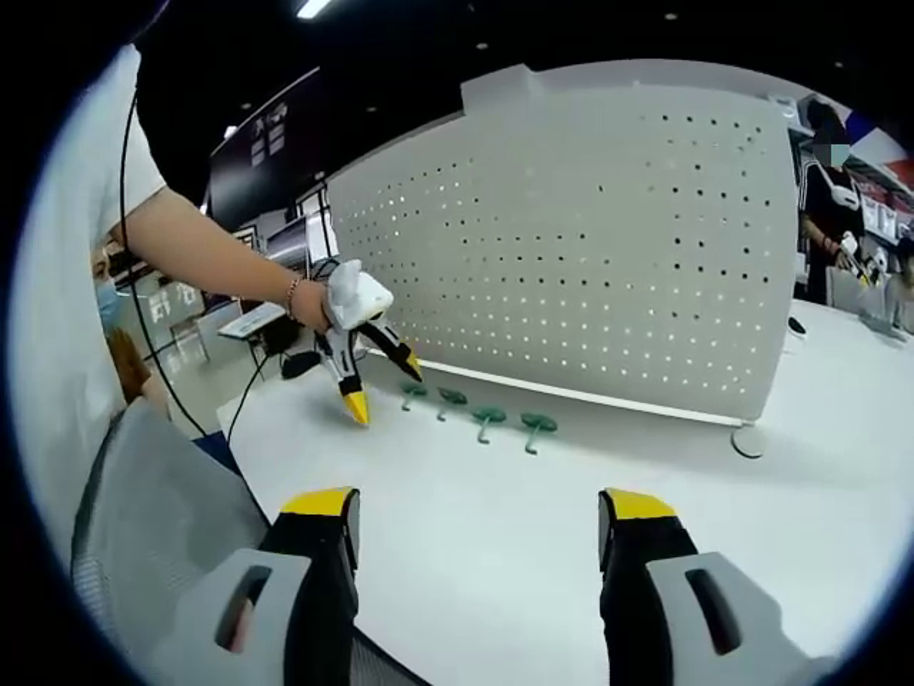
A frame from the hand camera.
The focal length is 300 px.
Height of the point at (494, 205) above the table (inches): 9.8
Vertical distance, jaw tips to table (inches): 5.0
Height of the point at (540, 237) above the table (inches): 8.1
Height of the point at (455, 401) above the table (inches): 0.0
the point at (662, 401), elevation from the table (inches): 0.7
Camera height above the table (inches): 9.0
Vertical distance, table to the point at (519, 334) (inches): 3.2
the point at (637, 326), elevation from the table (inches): 4.3
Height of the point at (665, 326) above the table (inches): 4.4
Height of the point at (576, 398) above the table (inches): 0.0
